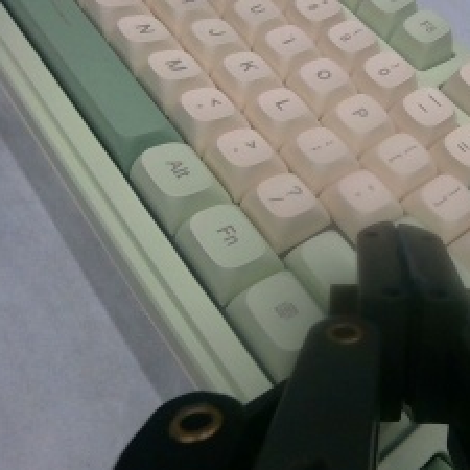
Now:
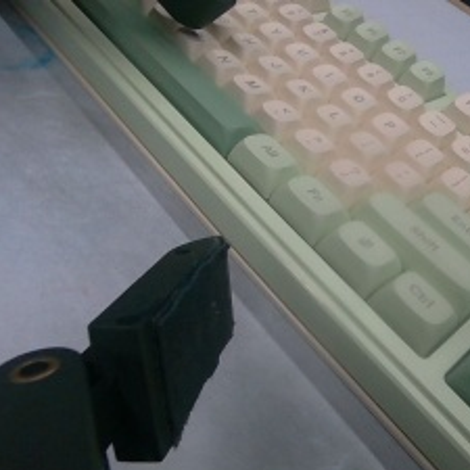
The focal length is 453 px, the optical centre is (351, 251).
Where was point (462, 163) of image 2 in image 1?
[456, 168]
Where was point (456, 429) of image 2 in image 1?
out of view
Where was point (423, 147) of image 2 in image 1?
[402, 145]
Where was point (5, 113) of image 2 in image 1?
out of view
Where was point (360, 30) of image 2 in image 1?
out of view
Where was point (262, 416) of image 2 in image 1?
out of view
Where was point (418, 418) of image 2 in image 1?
out of view
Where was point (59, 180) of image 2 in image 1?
out of view
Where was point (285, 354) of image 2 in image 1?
hidden
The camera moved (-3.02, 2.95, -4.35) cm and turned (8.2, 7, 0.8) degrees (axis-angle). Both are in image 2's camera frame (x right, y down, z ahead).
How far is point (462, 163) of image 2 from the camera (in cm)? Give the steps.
In image 1: (456, 168)
Lens distortion: small
With the camera's turn undone = (456, 168) rotated by (-8.2, -7, -0.8) degrees = (397, 234)
Shift in y = 234 − 163 = 71 px
Pixels from centre = 234 − 251 = -17 px
Depth = (focal length × move down − pixels from centre × move ahead) / shift = (453 × 2.95 − (-17) × (-4.35)) / 71 = (1336.35 − 73.95) / 71 = 1262.4 / 71 = 17.8 cm
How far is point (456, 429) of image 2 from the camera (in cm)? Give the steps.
In image 1: out of view, so can't triangulate
Depth ≈ 11.6 cm
